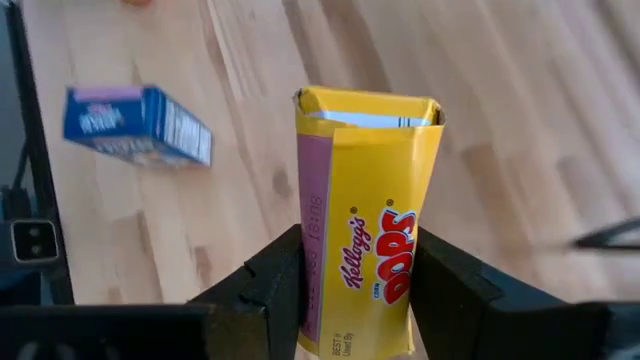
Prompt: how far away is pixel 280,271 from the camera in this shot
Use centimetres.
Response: 7 cm

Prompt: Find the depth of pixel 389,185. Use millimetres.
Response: 76 mm

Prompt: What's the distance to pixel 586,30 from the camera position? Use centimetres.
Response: 37 cm

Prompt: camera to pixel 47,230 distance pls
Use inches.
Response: 14 in

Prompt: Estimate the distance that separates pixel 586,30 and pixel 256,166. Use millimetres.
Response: 413 mm

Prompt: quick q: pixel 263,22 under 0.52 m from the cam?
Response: Yes

